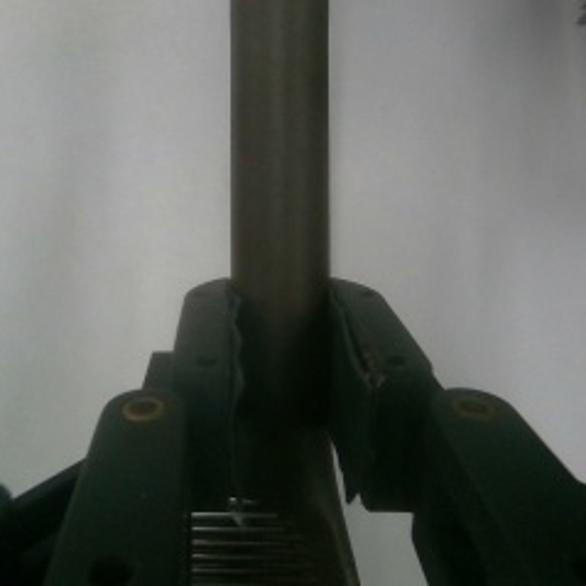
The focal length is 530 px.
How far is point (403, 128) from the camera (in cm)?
22.0
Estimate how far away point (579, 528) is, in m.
0.049
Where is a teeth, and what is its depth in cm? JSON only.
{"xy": [248, 545], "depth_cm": 8.0}
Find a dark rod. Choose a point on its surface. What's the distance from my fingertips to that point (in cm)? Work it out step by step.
Where the fingertips would meet: pixel (274, 327), depth ≈ 11.4 cm
Dark rod: pixel (280, 25), depth ≈ 7.9 cm
Forward = object depth - fingertip depth = 7.9 - 11.4 = -3.5 cm
Right of the fingertips ≈ -0.2 cm
Down from the fingertips ≈ -4.7 cm
Straight-line distance = √(forward² + right² + down²) = √((-3.5)² + (-0.2)² + (-4.7)²) = 5.9 cm
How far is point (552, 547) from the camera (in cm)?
4.7
